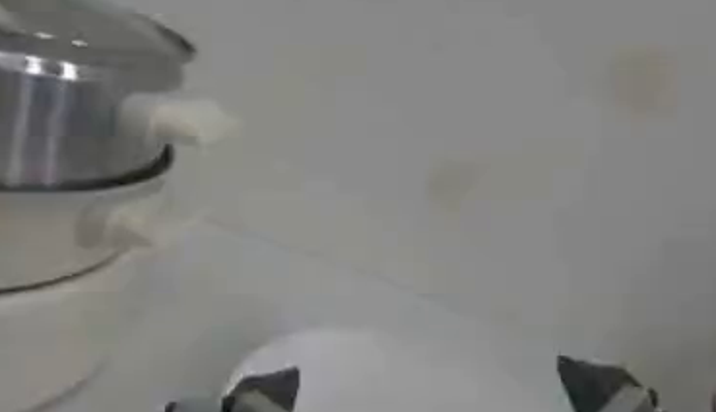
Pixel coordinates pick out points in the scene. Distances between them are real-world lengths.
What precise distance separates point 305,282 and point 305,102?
20.1cm

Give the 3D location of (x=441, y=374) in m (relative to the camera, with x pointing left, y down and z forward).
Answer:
(-0.077, 0.153, 0.568)

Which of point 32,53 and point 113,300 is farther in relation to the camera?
point 113,300

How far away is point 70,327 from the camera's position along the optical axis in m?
0.367

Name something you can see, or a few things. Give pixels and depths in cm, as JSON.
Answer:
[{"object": "white plate", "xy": [398, 368], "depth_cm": 54.7}]

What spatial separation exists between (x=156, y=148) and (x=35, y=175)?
0.077 meters

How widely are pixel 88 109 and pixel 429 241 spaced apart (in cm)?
48.2

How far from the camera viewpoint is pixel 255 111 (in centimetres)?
72.5

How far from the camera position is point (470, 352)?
640 millimetres

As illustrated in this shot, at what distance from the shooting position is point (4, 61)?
277 millimetres

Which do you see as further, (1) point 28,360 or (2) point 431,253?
(2) point 431,253

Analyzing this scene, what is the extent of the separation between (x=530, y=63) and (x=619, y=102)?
0.353 ft

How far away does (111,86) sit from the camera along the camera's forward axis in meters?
0.320

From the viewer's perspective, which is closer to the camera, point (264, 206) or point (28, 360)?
point (28, 360)

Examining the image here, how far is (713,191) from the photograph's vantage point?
0.687 metres

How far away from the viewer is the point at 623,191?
69.8 cm

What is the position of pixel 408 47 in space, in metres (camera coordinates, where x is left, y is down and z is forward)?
(-0.056, -0.170, 0.689)

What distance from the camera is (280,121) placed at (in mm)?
723
